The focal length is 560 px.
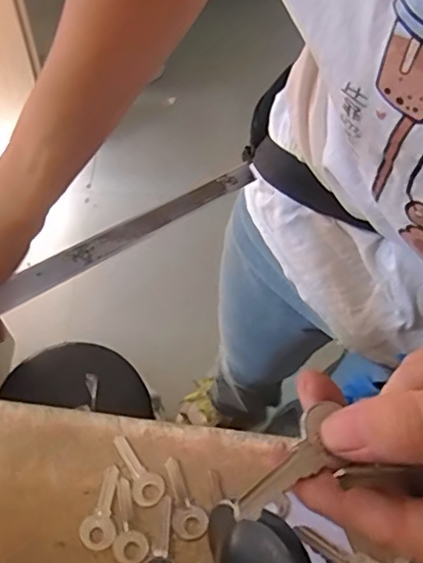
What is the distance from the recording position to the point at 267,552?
0.180 m

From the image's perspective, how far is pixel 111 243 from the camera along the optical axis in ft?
1.201

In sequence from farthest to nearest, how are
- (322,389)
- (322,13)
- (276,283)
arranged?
(276,283)
(322,13)
(322,389)

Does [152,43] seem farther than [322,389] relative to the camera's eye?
Yes

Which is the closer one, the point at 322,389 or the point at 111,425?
the point at 322,389

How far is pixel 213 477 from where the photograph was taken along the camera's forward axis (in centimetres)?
32.9

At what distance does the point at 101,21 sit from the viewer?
11.47 inches

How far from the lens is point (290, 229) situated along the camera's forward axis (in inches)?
17.25

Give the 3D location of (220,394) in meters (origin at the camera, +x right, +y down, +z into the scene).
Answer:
(0.015, 0.220, 1.124)

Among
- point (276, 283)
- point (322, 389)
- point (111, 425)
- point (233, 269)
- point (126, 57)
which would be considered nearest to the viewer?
point (322, 389)

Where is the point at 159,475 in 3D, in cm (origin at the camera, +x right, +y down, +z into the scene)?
(-3.0, 11.0, 32.7)

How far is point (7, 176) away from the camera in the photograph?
264 mm

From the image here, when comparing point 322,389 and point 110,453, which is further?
point 110,453

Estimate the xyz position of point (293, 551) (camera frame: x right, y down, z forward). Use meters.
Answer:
(0.024, 0.080, 0.177)

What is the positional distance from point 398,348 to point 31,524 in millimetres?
269

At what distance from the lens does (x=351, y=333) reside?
0.443 meters

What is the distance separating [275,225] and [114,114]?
0.591 feet

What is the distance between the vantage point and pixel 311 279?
1.472 ft

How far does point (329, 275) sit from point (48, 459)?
0.235 m

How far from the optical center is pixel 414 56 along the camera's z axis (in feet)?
0.710

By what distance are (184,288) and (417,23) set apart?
3.156 ft

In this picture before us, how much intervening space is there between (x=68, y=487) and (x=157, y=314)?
823 millimetres

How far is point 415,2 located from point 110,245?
0.229 m
